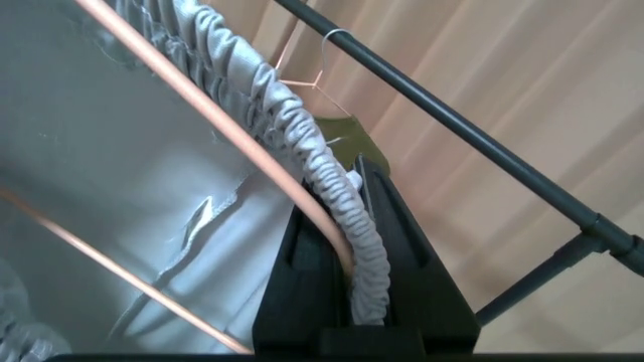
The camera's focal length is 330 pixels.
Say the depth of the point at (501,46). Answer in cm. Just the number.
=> 51.4
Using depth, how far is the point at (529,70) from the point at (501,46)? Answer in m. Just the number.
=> 0.059
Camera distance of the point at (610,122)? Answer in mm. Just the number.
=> 508
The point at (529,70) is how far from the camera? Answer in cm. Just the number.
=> 51.4
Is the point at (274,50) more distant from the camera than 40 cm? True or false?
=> true
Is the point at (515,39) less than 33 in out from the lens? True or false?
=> true
